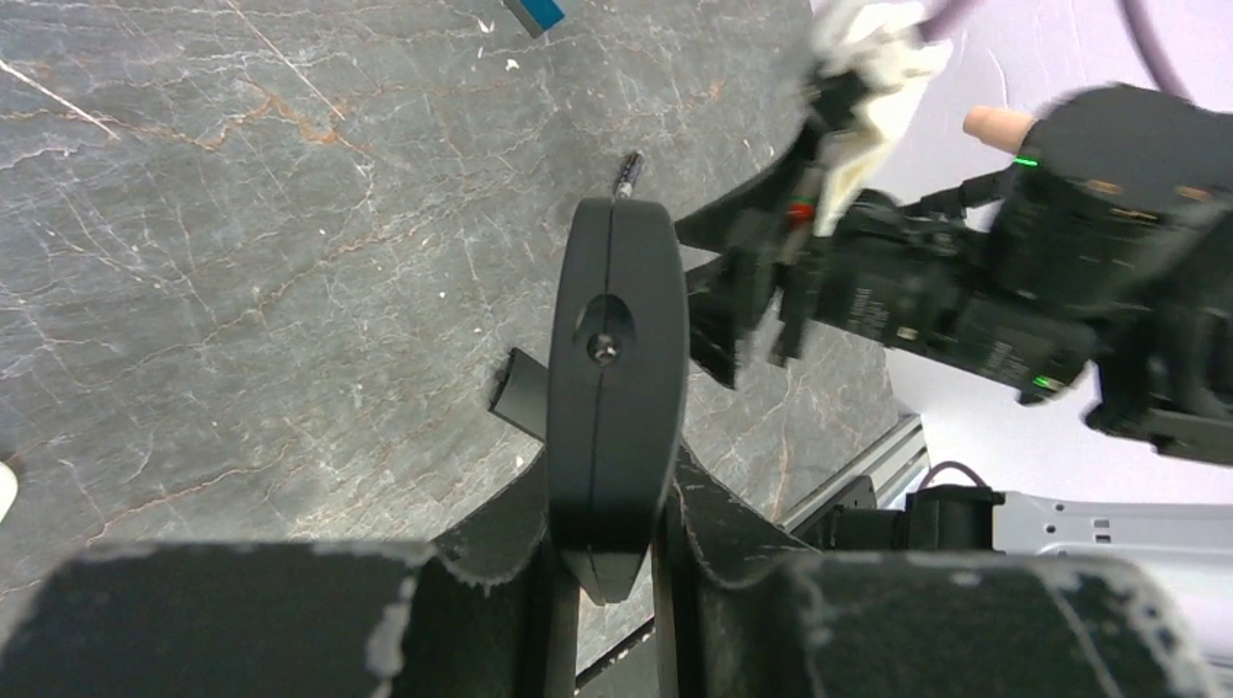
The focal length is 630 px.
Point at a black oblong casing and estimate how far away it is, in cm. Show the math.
Pixel: (618, 400)
Edges: (550, 396), (682, 407)
Apparent span = √((682 − 550)² + (407 − 396)²) = 132 px
Actual span ≈ 1.4 cm
Depth = focal length × actual span / apparent span = 630 × 1.4 / 132 = 6.7 cm
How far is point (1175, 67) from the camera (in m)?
0.60
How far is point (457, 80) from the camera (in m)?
0.34
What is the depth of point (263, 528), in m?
0.24
